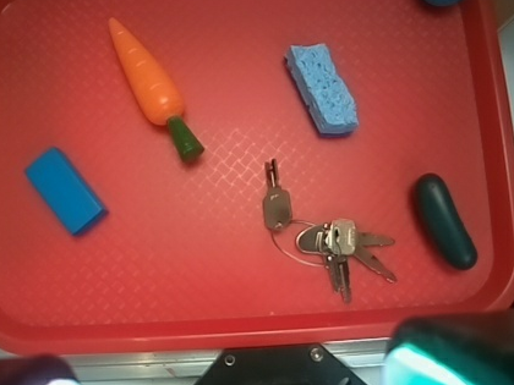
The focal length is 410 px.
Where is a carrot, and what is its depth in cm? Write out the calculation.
Position in the image: (159, 99)
Edge pixels: (137, 98), (169, 78)
Apparent span = √((169 − 137)² + (98 − 78)²) = 38 px
True span ≈ 2.8 cm
Depth = focal length × true span ÷ apparent span = 410 × 2.8 ÷ 38 = 30.2 cm
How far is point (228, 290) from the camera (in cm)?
29.3
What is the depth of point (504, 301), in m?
0.28
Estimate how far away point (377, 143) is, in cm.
30.2
